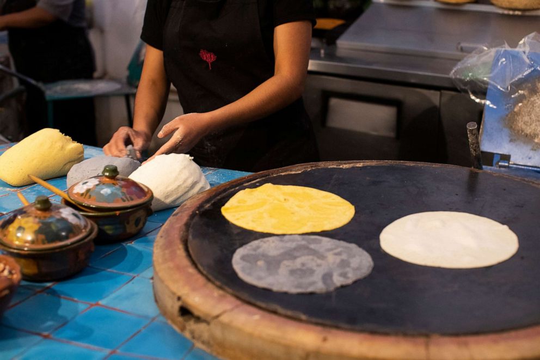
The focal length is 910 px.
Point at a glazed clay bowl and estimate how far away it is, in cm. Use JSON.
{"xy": [118, 223], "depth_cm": 129.8}
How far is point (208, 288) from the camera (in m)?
1.120
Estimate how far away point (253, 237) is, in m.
1.251
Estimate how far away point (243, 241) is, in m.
1.238
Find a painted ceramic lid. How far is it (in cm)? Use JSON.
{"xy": [110, 191], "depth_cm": 129.7}
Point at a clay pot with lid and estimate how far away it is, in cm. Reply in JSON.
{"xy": [112, 204], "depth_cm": 128.5}
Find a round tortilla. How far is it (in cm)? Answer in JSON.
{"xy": [301, 263], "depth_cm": 117.2}
